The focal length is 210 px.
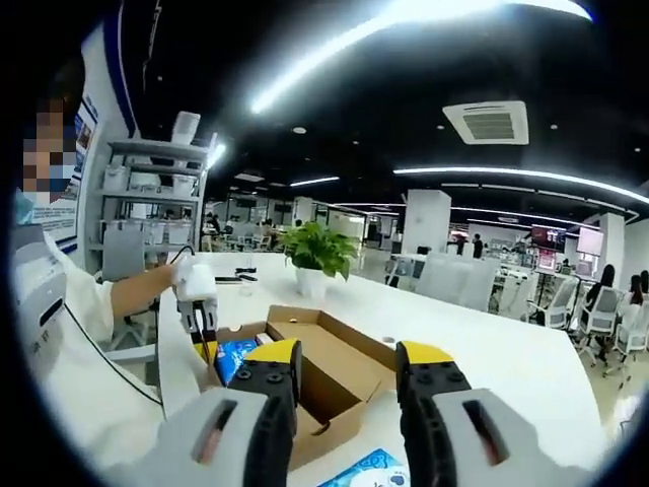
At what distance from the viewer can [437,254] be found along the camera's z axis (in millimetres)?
1242

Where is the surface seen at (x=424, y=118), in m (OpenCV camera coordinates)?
(1.083, -1.686, 2.269)

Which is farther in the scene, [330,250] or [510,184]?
[510,184]

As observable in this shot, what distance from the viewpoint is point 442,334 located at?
637 millimetres

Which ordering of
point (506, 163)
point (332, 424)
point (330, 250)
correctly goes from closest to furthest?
point (332, 424) → point (330, 250) → point (506, 163)

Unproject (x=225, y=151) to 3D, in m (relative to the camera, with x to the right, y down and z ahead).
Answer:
(-2.535, -2.096, 3.842)

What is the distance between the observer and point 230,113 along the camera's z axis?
8.019ft

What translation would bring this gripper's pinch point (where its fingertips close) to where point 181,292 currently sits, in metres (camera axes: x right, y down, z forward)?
(-0.276, 0.020, 0.147)

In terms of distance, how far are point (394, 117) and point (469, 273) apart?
233.6cm

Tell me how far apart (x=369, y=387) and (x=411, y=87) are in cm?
253.2

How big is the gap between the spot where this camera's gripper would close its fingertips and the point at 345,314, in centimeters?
68.6

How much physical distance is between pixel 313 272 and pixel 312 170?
4.610 metres

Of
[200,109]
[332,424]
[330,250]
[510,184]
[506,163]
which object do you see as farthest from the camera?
[510,184]

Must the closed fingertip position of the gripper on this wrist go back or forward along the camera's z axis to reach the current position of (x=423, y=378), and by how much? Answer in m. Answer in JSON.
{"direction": "back", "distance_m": 0.058}

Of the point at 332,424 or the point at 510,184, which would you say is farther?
the point at 510,184

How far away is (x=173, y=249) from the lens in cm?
180.5

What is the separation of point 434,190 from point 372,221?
196.1 centimetres

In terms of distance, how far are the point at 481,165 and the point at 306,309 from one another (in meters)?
3.951

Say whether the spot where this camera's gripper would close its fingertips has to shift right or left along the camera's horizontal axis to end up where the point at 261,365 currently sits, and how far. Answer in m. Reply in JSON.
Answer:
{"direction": "left", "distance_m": 0.047}

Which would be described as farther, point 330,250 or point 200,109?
point 200,109

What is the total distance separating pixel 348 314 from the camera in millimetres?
787

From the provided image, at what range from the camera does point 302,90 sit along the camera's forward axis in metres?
2.064

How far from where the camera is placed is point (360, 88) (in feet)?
6.364

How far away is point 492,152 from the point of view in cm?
249.0

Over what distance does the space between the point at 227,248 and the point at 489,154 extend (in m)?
5.817

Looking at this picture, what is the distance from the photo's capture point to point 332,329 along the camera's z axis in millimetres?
501

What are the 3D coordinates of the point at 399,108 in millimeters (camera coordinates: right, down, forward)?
(721, -1743, 2193)
